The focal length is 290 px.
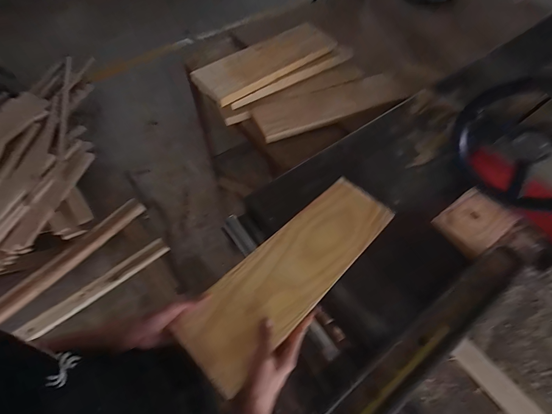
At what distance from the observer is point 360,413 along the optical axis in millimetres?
483

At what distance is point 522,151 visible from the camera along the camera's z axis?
521mm

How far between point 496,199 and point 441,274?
25.6 centimetres

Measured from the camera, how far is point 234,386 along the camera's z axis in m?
0.438

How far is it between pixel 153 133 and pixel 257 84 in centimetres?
133.1

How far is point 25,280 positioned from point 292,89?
54.20 inches

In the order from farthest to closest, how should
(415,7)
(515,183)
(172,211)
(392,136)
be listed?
(172,211)
(415,7)
(392,136)
(515,183)

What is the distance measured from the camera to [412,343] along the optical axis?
53.5 cm

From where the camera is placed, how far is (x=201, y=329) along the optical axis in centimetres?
48.6

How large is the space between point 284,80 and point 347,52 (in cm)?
26.6

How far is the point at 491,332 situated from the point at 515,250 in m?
0.189

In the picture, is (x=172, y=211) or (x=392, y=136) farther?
(x=172, y=211)

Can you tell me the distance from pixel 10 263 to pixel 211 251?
882 mm

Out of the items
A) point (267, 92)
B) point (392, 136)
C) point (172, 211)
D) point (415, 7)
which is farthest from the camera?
point (172, 211)

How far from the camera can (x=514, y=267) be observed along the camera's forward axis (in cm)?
61.8

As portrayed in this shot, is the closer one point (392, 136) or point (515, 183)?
point (515, 183)

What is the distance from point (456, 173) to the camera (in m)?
0.755

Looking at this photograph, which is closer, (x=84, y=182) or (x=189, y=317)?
(x=189, y=317)

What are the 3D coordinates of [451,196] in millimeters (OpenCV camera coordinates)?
(424, -25, 722)

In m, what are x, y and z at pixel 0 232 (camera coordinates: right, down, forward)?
(-1.236, 0.115, 1.270)

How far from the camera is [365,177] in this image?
30.09 inches

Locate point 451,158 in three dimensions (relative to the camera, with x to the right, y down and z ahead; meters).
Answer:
(0.457, -0.125, 0.778)

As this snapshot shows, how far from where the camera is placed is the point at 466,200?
68.4 centimetres
